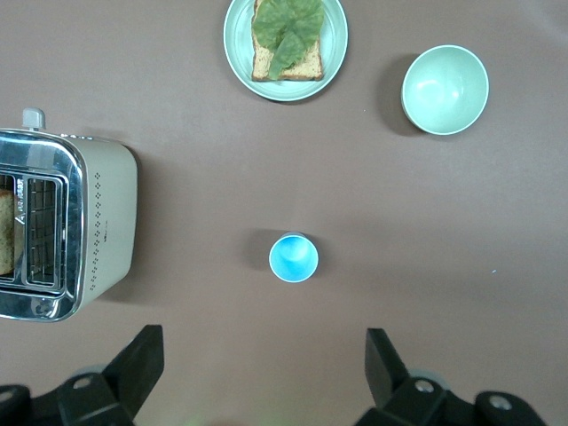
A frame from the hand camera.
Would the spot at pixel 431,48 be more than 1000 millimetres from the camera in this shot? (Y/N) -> N.
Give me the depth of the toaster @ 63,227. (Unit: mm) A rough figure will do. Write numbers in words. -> Four hundred forty-one millimetres.
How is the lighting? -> Fairly even, with soft shadows
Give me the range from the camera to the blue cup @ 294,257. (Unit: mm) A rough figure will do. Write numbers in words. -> Six hundred twenty-four millimetres.
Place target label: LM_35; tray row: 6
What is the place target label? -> LM_35
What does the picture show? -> A grey-brown surface holds a toaster with bread in it, a blue cup, a pale green bowl and a plate of bread topped with a green leaf, with black gripper fingers at the bottom.
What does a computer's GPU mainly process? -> Graphics
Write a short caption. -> A robot gripper's view of a kitchen-style tabletop with a few breakfast items.
